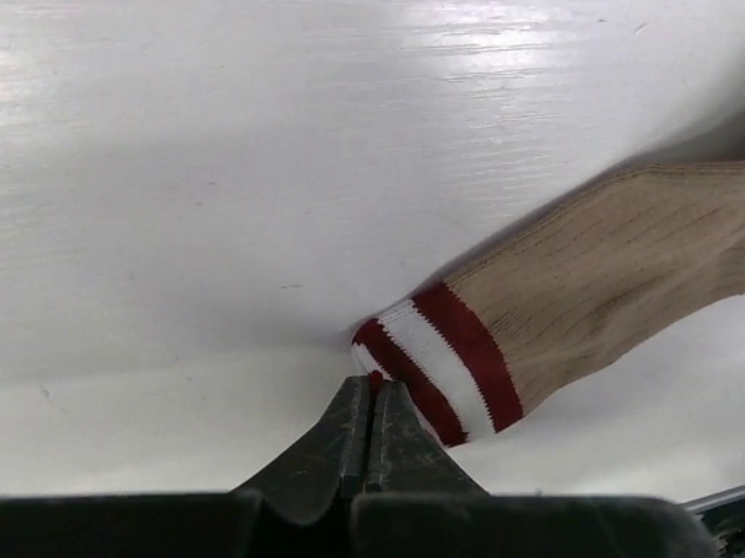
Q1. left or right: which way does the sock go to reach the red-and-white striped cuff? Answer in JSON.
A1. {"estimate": "left"}

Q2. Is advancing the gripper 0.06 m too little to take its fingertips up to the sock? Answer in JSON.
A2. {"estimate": false}

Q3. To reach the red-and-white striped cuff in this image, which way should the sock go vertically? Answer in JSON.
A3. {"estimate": "down"}

